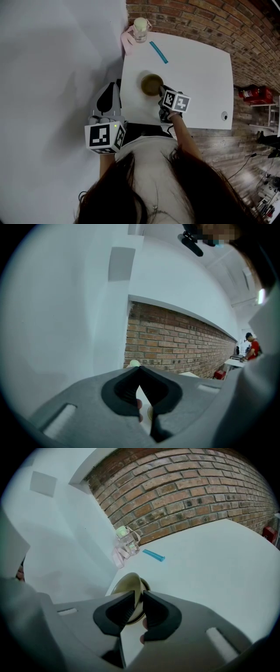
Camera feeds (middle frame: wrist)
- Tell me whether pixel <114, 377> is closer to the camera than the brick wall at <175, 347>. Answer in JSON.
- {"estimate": true}
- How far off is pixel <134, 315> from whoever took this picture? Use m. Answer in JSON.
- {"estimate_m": 0.571}
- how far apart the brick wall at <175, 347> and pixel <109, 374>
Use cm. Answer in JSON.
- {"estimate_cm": 70.1}
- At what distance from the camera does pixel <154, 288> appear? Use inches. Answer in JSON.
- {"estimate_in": 17.4}
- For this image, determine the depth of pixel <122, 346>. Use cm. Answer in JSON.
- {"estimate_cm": 47.2}
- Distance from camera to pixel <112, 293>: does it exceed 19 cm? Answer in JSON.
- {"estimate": true}
